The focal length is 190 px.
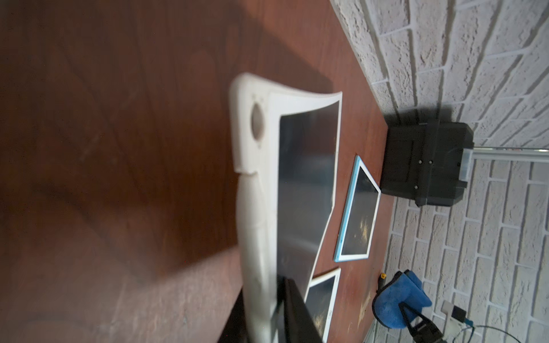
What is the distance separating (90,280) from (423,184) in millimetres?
634

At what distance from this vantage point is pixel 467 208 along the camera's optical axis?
2.378 feet

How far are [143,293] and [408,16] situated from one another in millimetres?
418

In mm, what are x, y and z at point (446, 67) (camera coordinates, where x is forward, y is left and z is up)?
(359, -330, 192)

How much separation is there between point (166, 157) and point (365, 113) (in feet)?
1.226

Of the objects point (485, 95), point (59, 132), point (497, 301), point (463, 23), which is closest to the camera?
point (59, 132)

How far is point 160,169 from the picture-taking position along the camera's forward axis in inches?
4.26

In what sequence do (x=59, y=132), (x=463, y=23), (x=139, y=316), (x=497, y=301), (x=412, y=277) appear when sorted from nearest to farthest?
1. (x=59, y=132)
2. (x=139, y=316)
3. (x=463, y=23)
4. (x=412, y=277)
5. (x=497, y=301)

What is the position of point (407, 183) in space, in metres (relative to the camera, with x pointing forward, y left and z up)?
(0.526, -0.378, -0.016)

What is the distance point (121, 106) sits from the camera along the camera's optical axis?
9.2 cm

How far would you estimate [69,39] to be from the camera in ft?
0.254

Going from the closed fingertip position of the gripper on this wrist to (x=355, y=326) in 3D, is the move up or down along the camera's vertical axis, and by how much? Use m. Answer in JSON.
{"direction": "down", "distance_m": 0.348}

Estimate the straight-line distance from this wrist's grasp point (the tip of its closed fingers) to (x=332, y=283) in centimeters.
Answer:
29.8

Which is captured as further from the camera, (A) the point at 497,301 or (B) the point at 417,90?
(A) the point at 497,301

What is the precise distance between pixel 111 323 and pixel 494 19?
19.61 inches

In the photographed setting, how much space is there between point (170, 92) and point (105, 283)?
0.099 meters

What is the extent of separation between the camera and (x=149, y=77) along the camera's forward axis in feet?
0.326

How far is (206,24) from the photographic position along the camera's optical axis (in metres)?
0.118

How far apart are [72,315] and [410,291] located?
74.4cm

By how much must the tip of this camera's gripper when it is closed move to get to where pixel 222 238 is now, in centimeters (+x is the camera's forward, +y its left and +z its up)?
(5.1, 3.7, 0.7)

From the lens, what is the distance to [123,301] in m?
0.103

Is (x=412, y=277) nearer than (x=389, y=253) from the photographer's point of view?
Yes

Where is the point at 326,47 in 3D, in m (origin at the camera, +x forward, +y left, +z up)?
(0.230, -0.068, 0.146)

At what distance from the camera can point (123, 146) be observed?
0.094 metres

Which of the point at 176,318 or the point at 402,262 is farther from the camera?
the point at 402,262

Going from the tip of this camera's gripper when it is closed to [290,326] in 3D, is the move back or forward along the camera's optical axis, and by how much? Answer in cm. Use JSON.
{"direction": "back", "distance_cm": 3.1}

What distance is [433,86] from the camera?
421 millimetres
